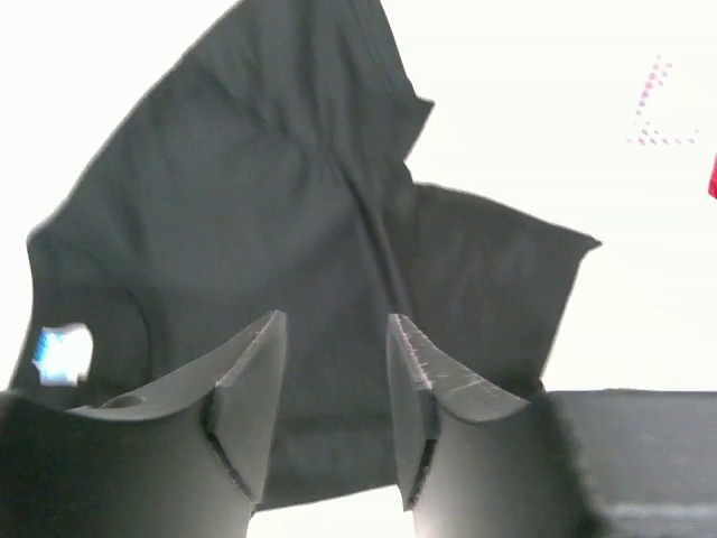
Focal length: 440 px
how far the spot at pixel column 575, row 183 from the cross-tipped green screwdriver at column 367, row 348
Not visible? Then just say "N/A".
N/A
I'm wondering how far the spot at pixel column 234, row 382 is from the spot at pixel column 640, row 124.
573 mm
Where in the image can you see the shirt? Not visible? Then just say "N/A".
column 303, row 191
